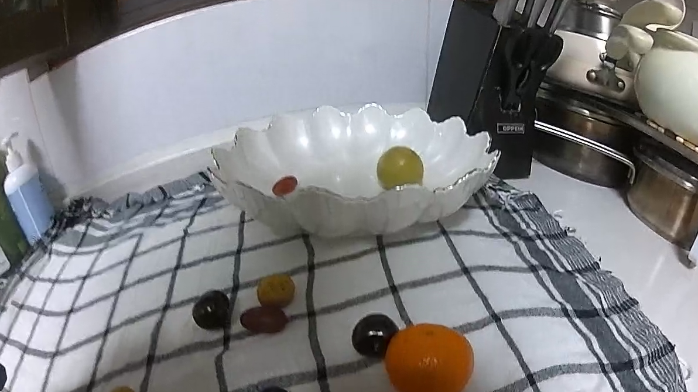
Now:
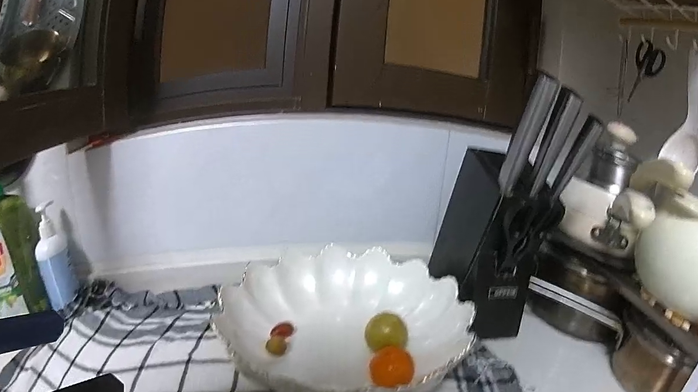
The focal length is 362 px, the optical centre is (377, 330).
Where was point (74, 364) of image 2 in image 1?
[57, 281]
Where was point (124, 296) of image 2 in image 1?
[104, 205]
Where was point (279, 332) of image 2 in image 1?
[281, 185]
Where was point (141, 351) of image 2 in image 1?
[129, 244]
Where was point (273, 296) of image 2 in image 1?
[269, 159]
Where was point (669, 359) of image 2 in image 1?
[687, 185]
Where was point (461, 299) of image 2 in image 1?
[471, 134]
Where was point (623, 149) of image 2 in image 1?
[606, 4]
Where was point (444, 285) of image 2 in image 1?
[450, 124]
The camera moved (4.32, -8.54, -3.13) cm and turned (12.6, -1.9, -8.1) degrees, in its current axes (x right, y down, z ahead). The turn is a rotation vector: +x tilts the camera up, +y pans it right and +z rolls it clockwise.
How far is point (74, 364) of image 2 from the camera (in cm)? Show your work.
In image 1: (57, 281)
Lens distortion: too large to triangulate
Depth ≈ 34.5 cm
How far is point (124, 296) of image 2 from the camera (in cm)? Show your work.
In image 1: (104, 205)
Lens distortion: too large to triangulate
Depth ≈ 44.6 cm
